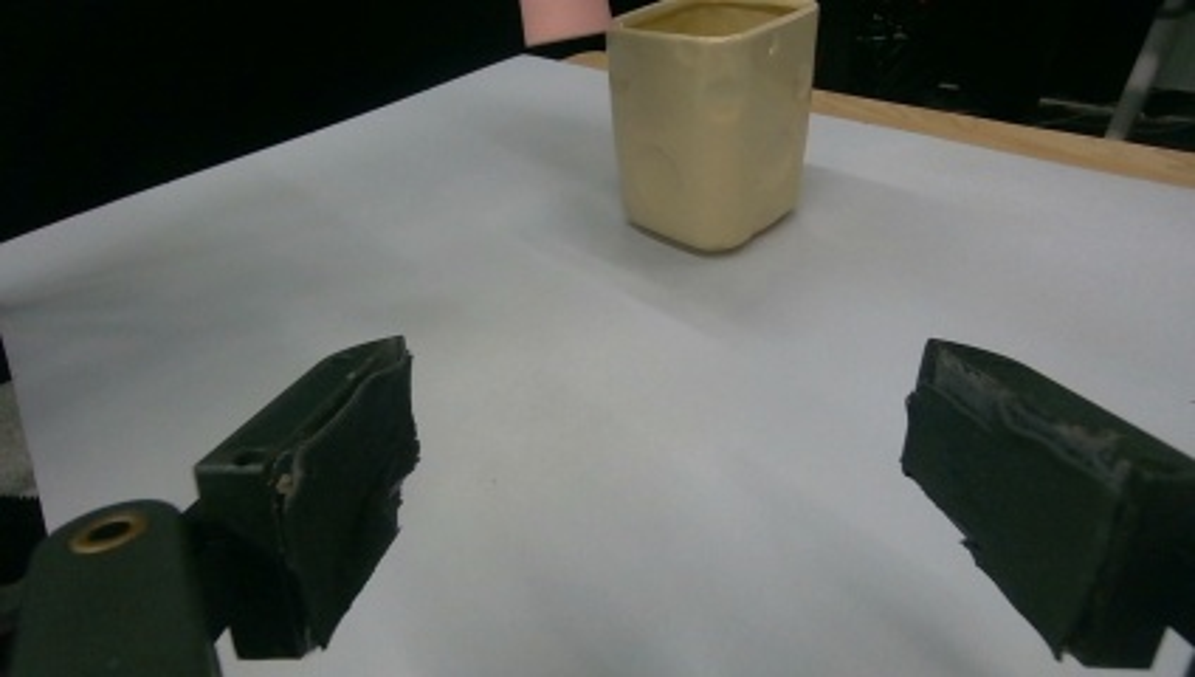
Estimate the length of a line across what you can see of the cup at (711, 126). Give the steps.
Actual size ≈ 9.8 cm
Edge pixels: (613, 126), (807, 126)
Apparent size = 807 − 613 = 194 px
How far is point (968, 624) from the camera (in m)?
0.171
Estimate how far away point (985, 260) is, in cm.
29.8
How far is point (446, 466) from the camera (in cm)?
23.6
